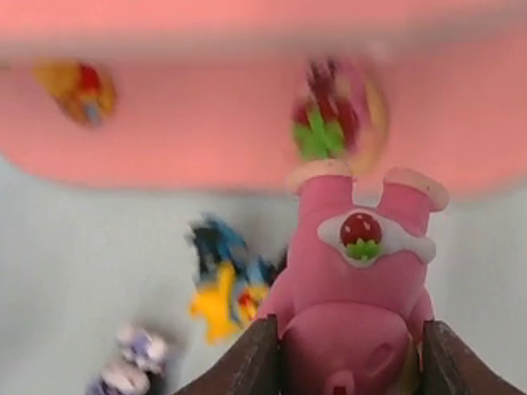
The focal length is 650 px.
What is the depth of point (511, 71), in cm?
34.4
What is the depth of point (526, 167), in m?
0.33
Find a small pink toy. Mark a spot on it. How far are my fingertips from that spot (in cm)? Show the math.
Where the fingertips would meet: pixel (352, 332), depth ~ 14.9 cm
Small pink toy: pixel (347, 299), depth ~ 14.1 cm
Forward = object depth - fingertip depth = 14.1 - 14.9 = -0.8 cm
Right of the fingertips ~ -0.1 cm
Down from the fingertips ~ -0.8 cm
Distance = sqrt(forward**2 + right**2 + down**2) = sqrt((-0.8)**2 + (-0.1)**2 + (-0.8)**2) = 1.1 cm
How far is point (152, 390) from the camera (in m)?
0.35
